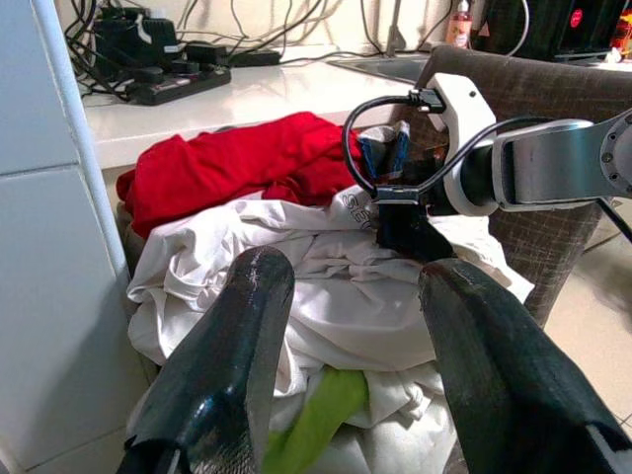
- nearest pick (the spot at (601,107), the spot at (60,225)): the spot at (60,225)
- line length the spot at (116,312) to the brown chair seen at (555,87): 56.0 cm
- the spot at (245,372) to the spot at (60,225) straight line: 26.6 cm
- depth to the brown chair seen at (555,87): 51.0 cm
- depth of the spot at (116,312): 32.2 cm
